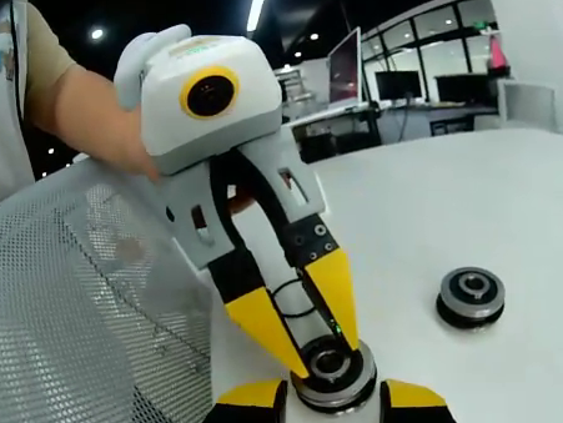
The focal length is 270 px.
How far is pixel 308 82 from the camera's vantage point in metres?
4.275

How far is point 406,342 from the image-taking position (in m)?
0.123

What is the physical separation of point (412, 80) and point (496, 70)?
0.855 metres

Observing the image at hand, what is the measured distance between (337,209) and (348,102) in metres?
0.537

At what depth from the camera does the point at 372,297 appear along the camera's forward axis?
6.52 inches

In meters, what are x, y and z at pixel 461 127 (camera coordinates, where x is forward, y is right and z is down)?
(1.665, 1.360, -0.725)

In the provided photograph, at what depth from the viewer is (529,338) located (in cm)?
8.6

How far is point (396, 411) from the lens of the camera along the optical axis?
65mm

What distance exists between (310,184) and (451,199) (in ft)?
0.736

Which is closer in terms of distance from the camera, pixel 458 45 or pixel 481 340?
pixel 481 340

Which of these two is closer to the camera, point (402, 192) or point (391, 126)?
point (402, 192)

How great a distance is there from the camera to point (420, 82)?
7.144 ft

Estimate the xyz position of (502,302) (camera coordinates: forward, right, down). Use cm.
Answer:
(10.2, 12.1, 4.7)

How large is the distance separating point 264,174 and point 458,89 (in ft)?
10.685

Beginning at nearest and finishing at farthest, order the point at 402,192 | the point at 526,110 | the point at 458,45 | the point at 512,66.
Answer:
the point at 402,192, the point at 526,110, the point at 512,66, the point at 458,45

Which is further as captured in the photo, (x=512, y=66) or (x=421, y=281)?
(x=512, y=66)

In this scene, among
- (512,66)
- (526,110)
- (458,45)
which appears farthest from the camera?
(458,45)

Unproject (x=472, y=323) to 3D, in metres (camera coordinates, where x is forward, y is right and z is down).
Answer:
(0.107, 0.103, 0.059)

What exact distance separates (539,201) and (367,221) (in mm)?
227

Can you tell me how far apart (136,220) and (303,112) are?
4.290 meters

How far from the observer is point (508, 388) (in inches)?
2.73

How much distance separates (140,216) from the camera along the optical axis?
0.925 feet

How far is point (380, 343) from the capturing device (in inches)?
5.07
